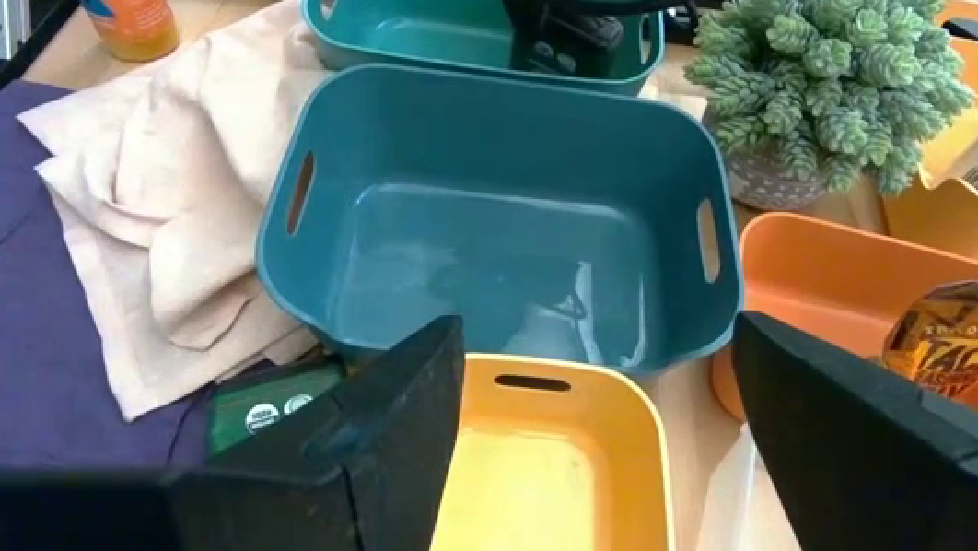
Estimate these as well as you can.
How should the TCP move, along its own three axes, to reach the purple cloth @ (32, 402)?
left: 9.4 inches, then down: 4.1 inches, then forward: 4.9 inches
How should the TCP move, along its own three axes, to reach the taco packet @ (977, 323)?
right: 6.4 inches, then down: 2.2 inches, then forward: 4.4 inches
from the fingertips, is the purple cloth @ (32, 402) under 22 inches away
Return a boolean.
true
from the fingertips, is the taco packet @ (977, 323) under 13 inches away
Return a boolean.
true
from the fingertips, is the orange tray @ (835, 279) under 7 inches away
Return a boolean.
false
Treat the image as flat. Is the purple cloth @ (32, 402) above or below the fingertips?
below
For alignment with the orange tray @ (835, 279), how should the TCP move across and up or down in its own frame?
right: 6.2 inches, then down: 3.3 inches
